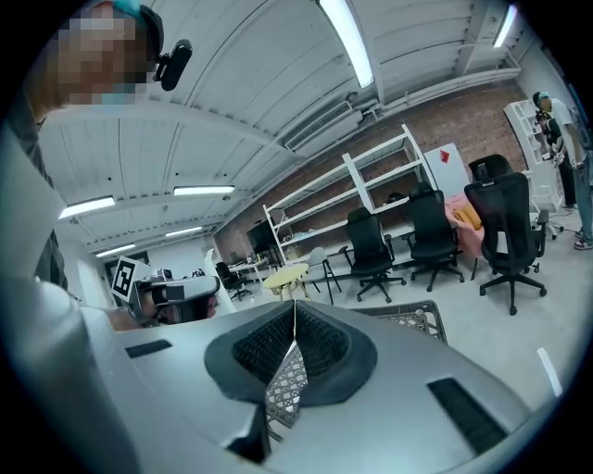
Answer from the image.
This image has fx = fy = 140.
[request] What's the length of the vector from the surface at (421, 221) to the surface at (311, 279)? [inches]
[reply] 61.0 inches
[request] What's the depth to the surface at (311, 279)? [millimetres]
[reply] 1836 millimetres
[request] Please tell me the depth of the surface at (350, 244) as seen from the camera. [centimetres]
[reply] 231.3 centimetres
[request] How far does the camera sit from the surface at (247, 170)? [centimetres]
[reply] 277.6 centimetres
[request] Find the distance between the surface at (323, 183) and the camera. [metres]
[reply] 2.417 metres
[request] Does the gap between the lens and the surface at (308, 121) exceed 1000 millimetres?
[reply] yes
